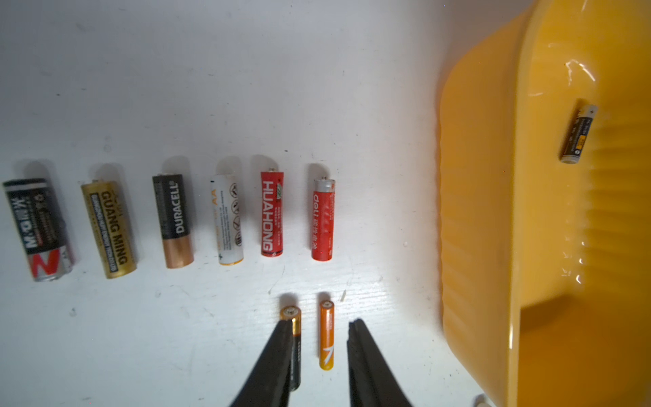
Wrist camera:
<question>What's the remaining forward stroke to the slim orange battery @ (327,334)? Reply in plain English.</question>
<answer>Projected onto the approach axis, the distance from the fingertips to the slim orange battery @ (327,334) comes to 35 mm.</answer>
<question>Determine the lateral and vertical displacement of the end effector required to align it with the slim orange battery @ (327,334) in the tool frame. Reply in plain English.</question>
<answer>In gripper coordinates, pointing the fingers straight at the slim orange battery @ (327,334) calls for a shift of 3 mm right and 56 mm down.</answer>
